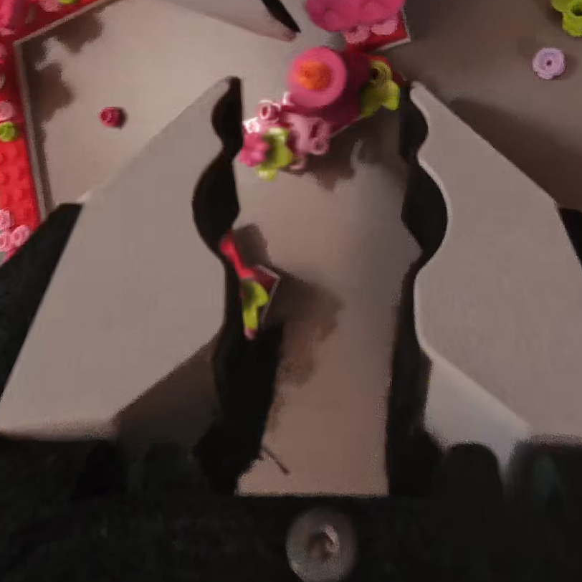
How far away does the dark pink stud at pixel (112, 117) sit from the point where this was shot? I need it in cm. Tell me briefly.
Approximately 19.8cm.
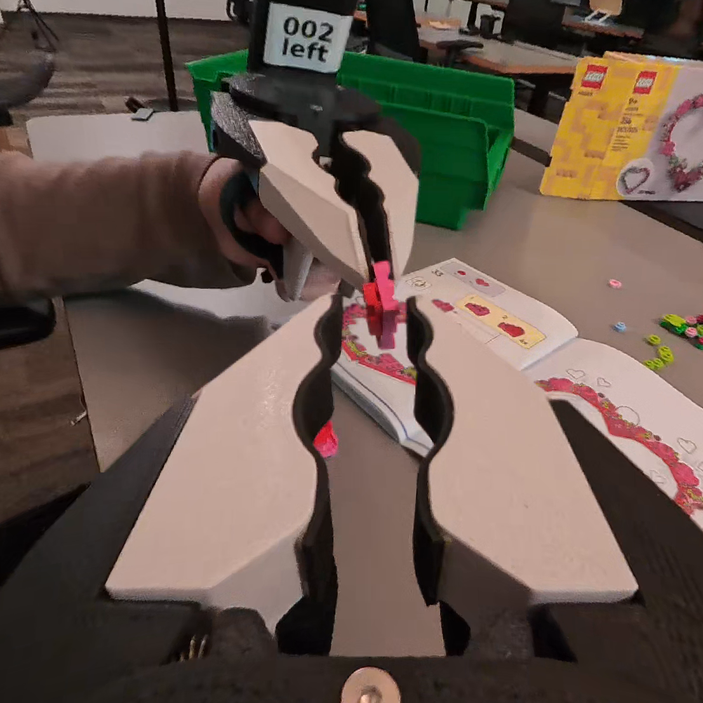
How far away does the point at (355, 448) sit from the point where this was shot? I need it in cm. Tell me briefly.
Approximately 26.2cm.
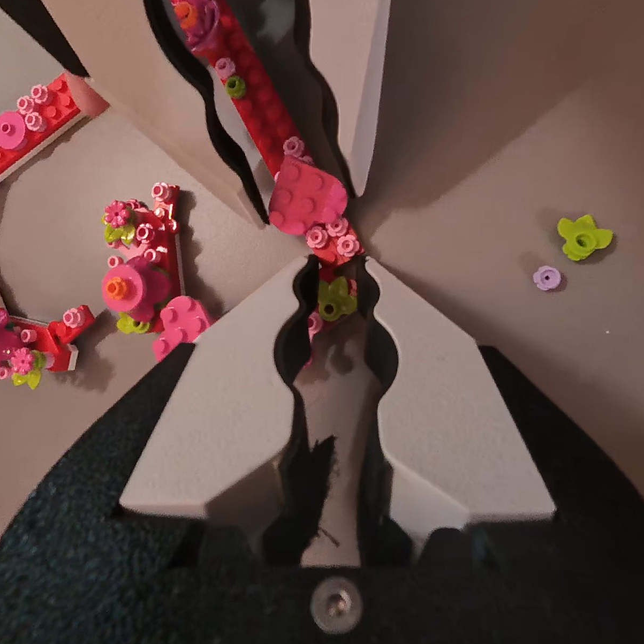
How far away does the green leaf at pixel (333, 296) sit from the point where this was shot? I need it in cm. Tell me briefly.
Approximately 14.4cm.
